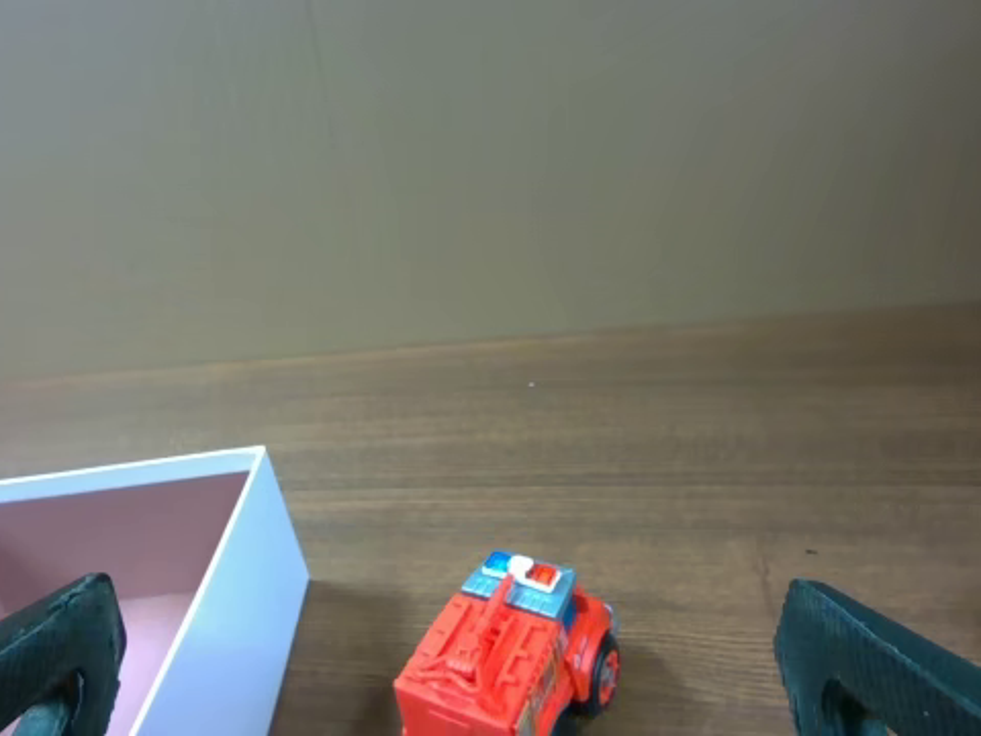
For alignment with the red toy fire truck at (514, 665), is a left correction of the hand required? No
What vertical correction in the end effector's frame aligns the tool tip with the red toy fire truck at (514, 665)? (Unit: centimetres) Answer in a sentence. The up/down move of the end effector in its own frame that lines it up with the red toy fire truck at (514, 665) is 11.8 centimetres down.
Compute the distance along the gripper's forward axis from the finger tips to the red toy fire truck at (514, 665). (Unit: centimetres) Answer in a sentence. Measured along the approach axis, the fingertips are short of the red toy fire truck at (514, 665) by 9.4 centimetres.
